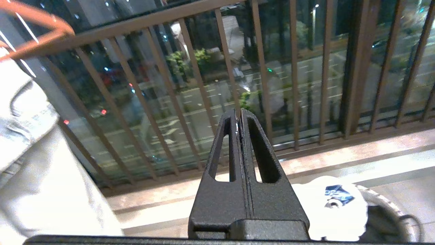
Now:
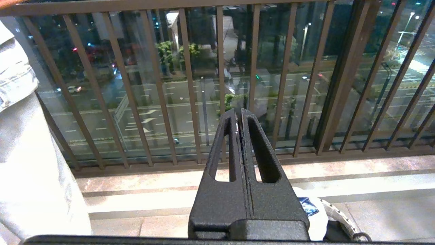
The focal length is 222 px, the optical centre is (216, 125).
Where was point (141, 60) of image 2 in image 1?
[152, 76]
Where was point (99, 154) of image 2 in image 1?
[128, 171]
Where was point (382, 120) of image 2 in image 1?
[411, 91]
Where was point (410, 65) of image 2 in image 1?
[432, 27]
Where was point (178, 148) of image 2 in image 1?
[202, 154]
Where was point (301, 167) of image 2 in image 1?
[329, 154]
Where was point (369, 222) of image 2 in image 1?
[415, 201]
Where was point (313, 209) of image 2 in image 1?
[349, 196]
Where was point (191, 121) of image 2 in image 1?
[210, 126]
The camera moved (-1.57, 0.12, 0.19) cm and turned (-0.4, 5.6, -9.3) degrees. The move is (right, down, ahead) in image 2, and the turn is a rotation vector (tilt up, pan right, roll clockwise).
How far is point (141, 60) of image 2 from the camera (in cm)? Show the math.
Match in image 1: (152, 76)
Lens distortion: small
Corrected for the turn = (152, 76) rotated by (0.4, -5.6, 9.3) degrees = (137, 61)
Shift in x = 137 - 141 = -4 px, too small to triangulate
Estimated depth: about 87.4 cm
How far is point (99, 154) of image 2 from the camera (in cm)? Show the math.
Match in image 1: (128, 171)
Lens distortion: small
Corrected for the turn = (128, 171) rotated by (0.4, -5.6, 9.3) degrees = (95, 154)
Shift in x = 95 - 99 = -4 px, too small to triangulate
Estimated depth: about 114.7 cm
